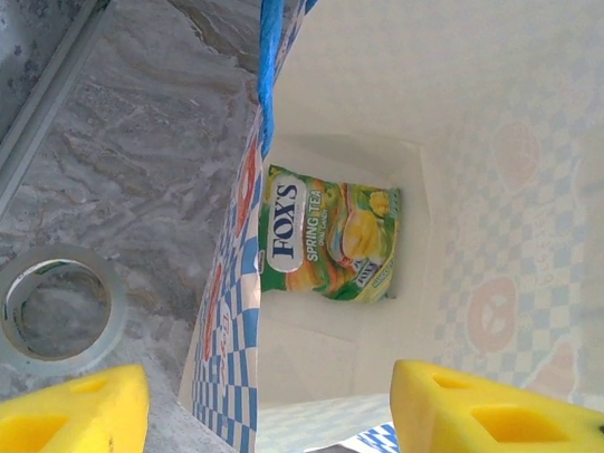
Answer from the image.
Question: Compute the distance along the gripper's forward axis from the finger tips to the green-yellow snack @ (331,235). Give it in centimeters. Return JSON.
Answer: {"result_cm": 30.6}

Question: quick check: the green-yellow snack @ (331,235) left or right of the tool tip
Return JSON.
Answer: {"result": "right"}

